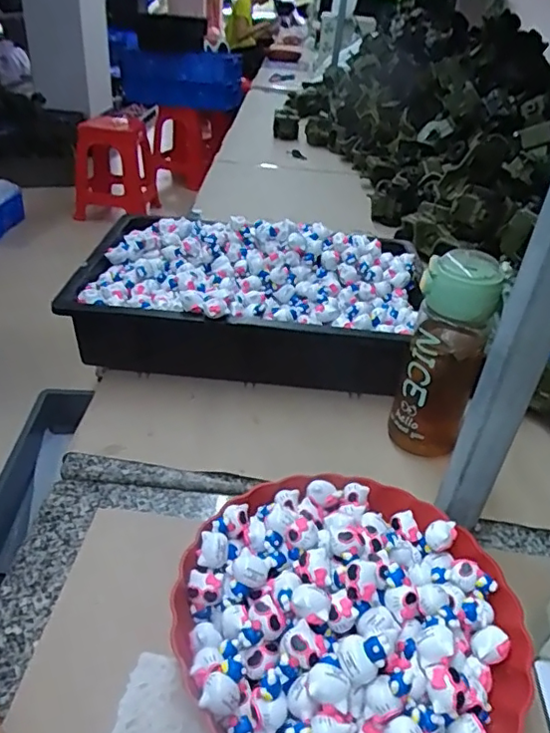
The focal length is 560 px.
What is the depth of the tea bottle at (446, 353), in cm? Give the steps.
Edge pixels: (473, 250), (412, 455)
Physical size ~ 21.6 cm
Apparent size = sqrt((473 - 412)**2 + (455 - 250)**2) = 214 px
Distance = focal length * physical size / apparent size = 560 * 21.6 / 214 = 56.5 cm
